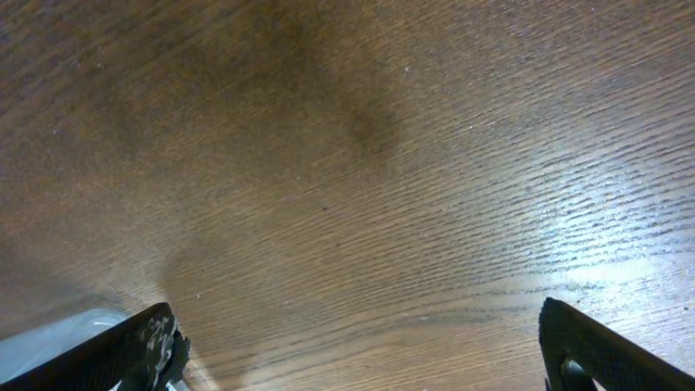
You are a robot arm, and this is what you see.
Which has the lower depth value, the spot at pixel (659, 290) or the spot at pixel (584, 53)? spot at pixel (584, 53)
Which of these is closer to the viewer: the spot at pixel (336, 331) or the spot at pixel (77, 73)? spot at pixel (77, 73)
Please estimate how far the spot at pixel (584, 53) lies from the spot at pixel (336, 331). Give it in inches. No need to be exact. 6
